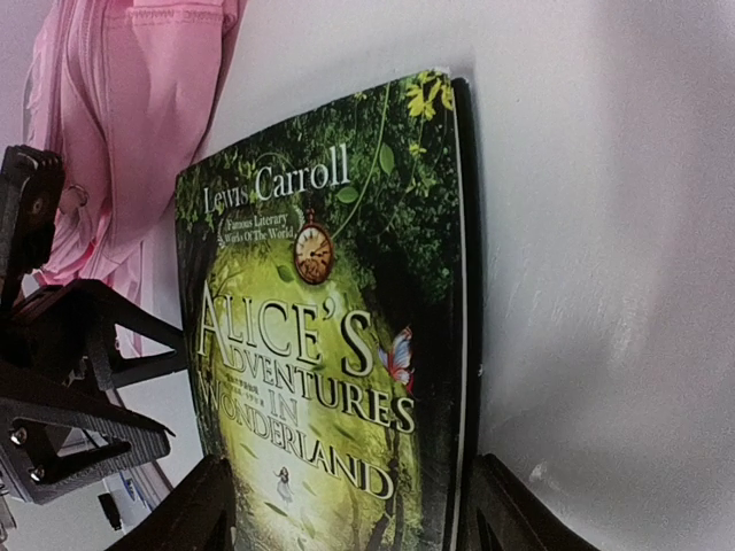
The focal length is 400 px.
Projected onto the approach axis, the distance from the fingertips to the cover at x=345, y=471 comes to 1.3 centimeters.
The horizontal offset in the image from the tool tip to the cover at x=345, y=471 is 0.7 centimeters to the left.
